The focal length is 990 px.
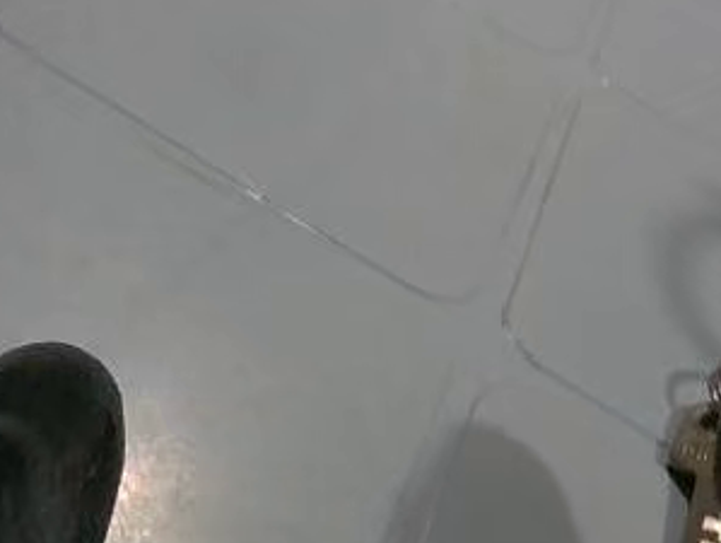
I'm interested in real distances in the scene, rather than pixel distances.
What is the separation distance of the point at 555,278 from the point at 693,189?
0.183ft

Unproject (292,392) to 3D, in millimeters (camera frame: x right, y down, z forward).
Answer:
(-9, 16, 132)

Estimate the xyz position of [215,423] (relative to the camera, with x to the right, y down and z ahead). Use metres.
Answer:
(-0.019, 0.019, 0.124)

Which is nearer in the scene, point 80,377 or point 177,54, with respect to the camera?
point 80,377

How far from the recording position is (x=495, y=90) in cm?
21.5

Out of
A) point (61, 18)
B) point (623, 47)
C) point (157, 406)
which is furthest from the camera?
point (623, 47)

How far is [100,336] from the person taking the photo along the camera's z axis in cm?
12.9

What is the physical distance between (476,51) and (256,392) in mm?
123

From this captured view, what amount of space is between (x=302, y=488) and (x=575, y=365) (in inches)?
2.13

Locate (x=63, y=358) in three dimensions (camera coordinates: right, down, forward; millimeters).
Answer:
(-29, 8, 94)

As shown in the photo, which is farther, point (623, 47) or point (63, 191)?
point (623, 47)

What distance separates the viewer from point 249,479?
0.119m

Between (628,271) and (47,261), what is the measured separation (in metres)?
0.101

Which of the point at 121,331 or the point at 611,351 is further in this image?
the point at 611,351

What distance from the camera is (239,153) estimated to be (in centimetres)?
17.0

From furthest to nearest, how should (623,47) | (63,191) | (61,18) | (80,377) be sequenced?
(623,47)
(61,18)
(63,191)
(80,377)

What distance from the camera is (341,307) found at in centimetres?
14.7

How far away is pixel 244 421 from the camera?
12.6cm

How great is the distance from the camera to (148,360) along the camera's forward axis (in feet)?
0.422

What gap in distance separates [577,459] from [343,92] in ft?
0.299

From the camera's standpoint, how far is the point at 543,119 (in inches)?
8.31

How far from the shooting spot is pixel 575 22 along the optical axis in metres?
0.256

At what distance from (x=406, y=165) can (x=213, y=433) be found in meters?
0.077
